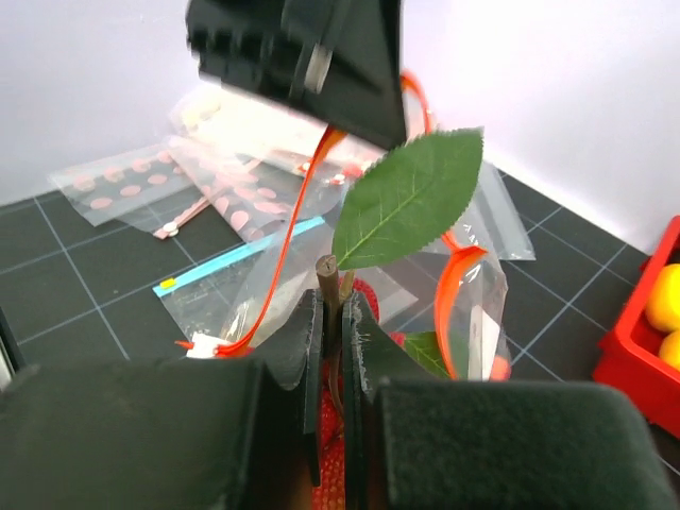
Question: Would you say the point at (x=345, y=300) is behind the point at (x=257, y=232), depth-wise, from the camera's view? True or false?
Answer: false

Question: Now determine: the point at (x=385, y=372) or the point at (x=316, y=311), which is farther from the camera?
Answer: the point at (x=316, y=311)

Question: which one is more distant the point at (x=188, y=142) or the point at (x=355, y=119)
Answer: the point at (x=188, y=142)

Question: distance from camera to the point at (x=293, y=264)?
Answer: 495 millimetres

